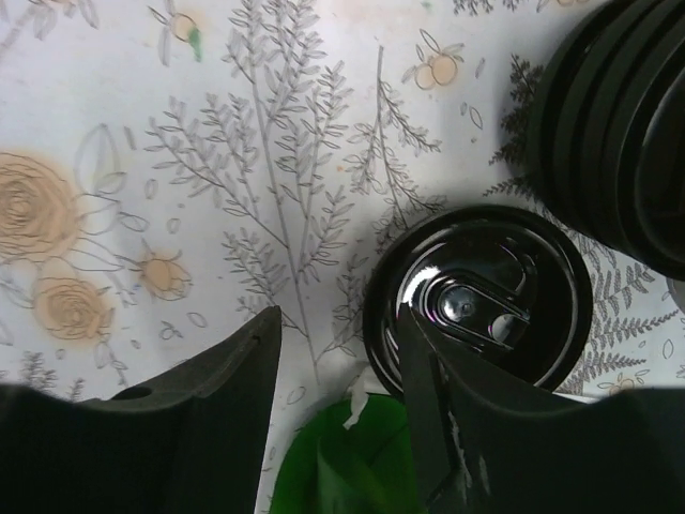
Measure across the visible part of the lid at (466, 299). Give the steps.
Real span ≈ 8.8 cm
Endpoints: (365, 304), (591, 294)
Span in the image = √((591 - 365)² + (304 - 294)²) = 226 px
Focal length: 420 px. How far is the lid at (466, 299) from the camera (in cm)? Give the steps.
Depth = focal length × real span / span in the image = 420 × 8.8 / 226 = 16.4 cm
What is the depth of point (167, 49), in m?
0.144
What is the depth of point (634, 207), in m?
0.118
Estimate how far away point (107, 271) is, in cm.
16.2
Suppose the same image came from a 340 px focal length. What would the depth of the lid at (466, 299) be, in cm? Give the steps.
Depth = focal length × real span / span in the image = 340 × 8.8 / 226 = 13.2 cm
